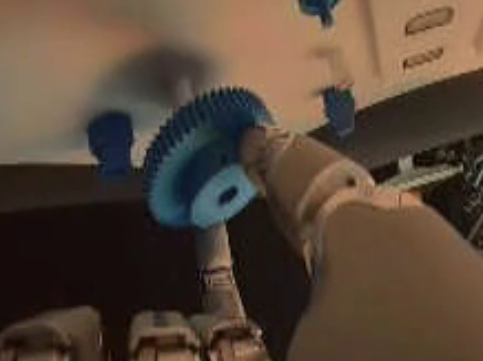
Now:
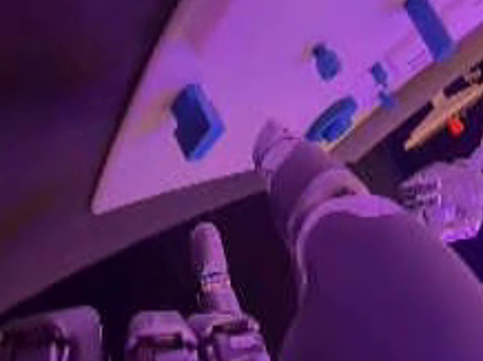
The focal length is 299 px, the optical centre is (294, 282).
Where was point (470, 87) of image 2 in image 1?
[442, 165]
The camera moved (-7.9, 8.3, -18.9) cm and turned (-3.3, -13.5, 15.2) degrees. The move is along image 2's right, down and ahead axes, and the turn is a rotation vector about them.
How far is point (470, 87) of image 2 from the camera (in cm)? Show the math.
Same point in image 1: (442, 165)
Lens distortion: too large to triangulate
Depth by eye ≈ 133.4 cm
